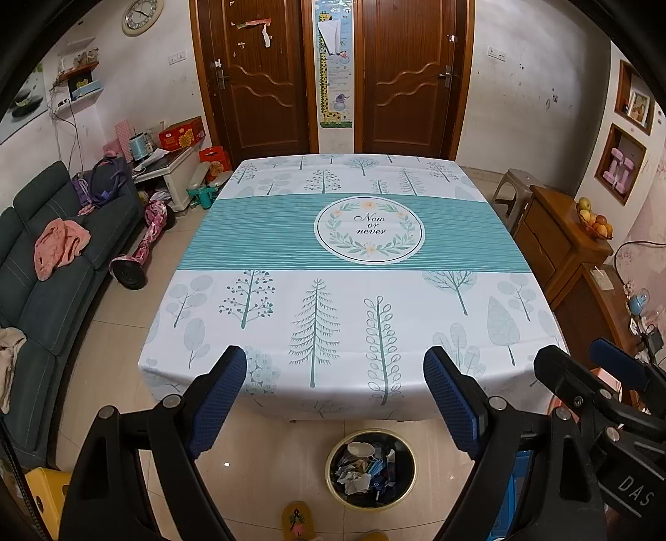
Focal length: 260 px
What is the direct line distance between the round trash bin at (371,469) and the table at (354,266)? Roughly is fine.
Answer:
0.6 meters.
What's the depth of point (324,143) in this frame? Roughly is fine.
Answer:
1.9 meters.
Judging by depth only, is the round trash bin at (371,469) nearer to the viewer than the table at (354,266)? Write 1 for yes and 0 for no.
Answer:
0
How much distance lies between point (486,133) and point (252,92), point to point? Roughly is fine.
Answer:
2.1 meters.
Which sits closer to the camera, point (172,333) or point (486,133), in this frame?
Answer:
Point (172,333).
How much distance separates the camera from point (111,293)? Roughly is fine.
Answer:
1.2 meters.
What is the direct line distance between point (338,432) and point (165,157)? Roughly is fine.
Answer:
2.1 meters.
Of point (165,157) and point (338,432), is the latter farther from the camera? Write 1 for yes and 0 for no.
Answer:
0
